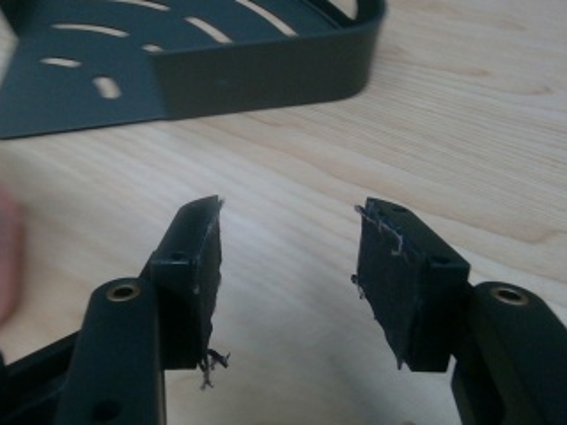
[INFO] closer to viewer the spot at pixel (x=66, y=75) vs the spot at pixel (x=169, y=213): spot at pixel (x=169, y=213)
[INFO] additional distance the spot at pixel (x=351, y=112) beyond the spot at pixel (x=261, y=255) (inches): 2.0
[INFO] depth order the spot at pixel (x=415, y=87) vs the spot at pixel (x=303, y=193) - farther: spot at pixel (x=415, y=87)
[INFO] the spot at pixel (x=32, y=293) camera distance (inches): 5.7
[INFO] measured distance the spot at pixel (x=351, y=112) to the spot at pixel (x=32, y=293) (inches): 6.8
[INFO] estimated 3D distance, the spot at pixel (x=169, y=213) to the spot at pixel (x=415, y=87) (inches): 6.0
